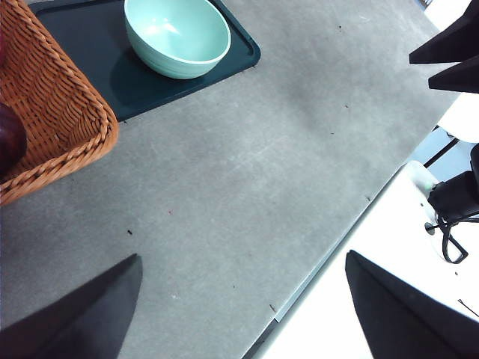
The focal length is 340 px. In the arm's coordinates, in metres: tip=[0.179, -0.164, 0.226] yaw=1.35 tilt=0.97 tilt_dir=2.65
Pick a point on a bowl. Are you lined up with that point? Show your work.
Bowl: pixel (177, 36)
Where the gripper would land if it went straight down: (156, 338)
Error right in the image ≈ -0.025 m, ignoring height (the point only appears right of the landing spot because of the viewpoint)
Error up in the image ≈ 0.349 m
Image right, in the arm's axes = (cos(yaw), sin(yaw)) = (cos(1.35), sin(1.35)) = (0.219, 0.976)
Image up, in the arm's axes = (-sin(yaw), cos(yaw)) = (-0.976, 0.219)
Move = error right · image right + error up · image up = -0.025 · (0.219, 0.976) + 0.349 · (-0.976, 0.219) = (-0.346, 0.052) m
Goal = tip + move = (0.179, -0.164) + (-0.346, 0.052) = (-0.167, -0.112) m
Distance to move = √((-0.346)² + 0.052²) = 0.350 m
Lined up (within 0.02 m)? 0.350 ≥ 0.02, so no
